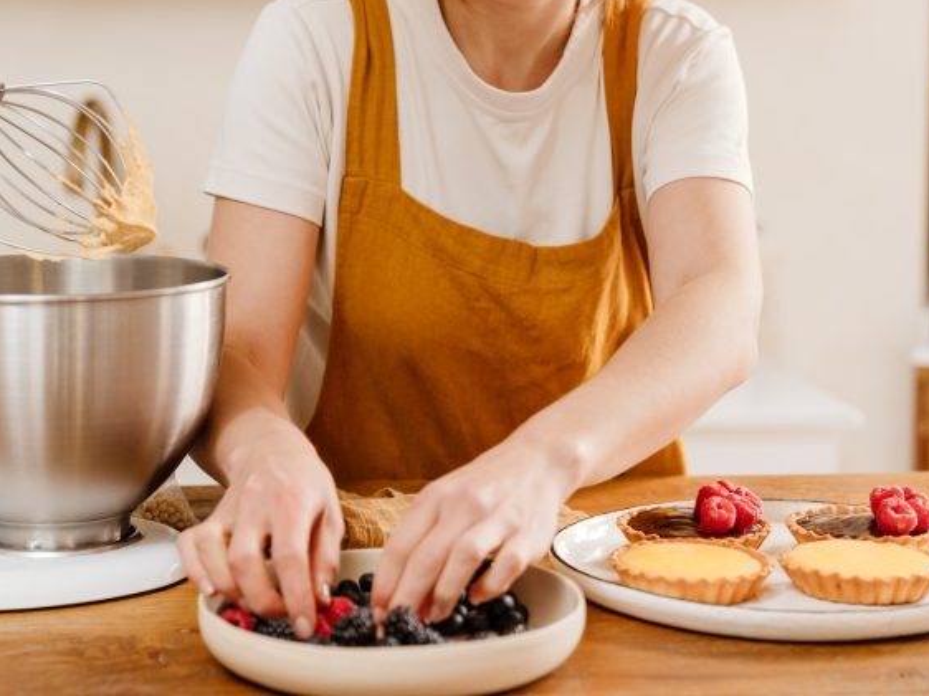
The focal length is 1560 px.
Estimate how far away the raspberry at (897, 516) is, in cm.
111.7
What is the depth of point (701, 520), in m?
1.129
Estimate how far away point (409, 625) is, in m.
0.886
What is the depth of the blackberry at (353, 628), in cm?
89.6
